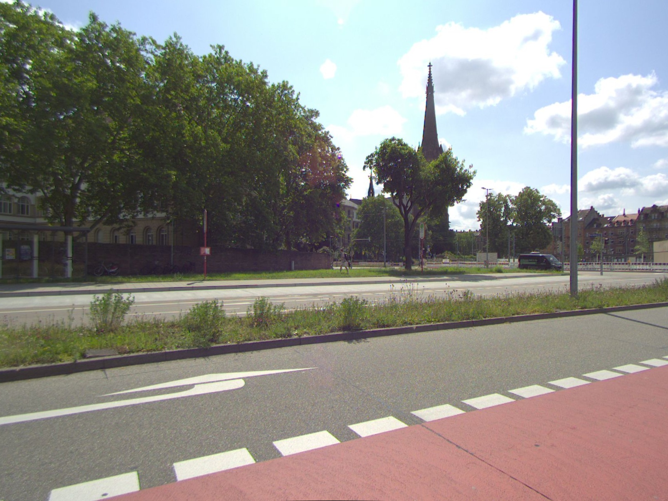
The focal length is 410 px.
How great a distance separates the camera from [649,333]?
7.72 meters

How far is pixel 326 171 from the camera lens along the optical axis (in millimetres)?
46228

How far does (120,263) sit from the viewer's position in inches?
1204

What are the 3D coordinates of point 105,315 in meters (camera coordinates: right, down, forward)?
(-3.72, 1.01, 6.70)

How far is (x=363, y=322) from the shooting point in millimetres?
7598

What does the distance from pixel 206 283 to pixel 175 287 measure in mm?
1382

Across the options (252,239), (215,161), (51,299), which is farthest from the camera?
(252,239)

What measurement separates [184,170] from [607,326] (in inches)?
1125

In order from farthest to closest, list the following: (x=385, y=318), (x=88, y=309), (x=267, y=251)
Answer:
(x=267, y=251) → (x=385, y=318) → (x=88, y=309)

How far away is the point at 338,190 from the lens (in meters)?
47.1

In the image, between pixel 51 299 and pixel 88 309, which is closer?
pixel 88 309

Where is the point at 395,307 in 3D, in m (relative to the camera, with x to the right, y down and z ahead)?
(1.39, 1.23, 9.29)

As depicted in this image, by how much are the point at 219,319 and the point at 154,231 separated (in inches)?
1853

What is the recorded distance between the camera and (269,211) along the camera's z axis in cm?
3895

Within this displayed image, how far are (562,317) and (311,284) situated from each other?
42.2ft

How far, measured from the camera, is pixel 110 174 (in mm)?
26664

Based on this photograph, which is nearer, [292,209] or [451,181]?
[451,181]

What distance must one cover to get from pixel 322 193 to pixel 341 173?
9.79ft

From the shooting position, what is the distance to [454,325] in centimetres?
817

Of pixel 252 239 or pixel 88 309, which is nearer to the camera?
pixel 88 309

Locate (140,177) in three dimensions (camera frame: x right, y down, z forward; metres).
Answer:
(-12.78, -4.60, 27.14)

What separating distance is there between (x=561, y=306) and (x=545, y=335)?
3831mm

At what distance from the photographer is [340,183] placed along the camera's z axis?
4825 centimetres
